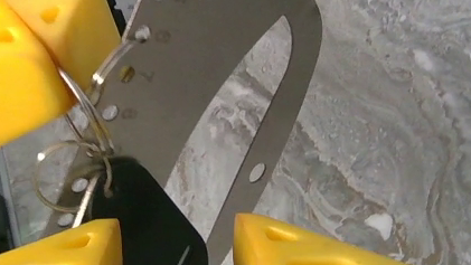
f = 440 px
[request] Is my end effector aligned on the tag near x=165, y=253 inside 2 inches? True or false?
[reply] true
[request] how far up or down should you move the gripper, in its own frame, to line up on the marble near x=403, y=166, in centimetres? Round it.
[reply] down by 15 centimetres
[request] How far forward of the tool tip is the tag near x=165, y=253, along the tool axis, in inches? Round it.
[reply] 1 inch
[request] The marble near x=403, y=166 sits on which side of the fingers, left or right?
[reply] right
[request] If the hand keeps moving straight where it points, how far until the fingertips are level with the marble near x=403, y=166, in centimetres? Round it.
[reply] 22 centimetres
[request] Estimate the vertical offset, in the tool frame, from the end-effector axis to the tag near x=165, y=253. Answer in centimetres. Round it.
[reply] down by 3 centimetres
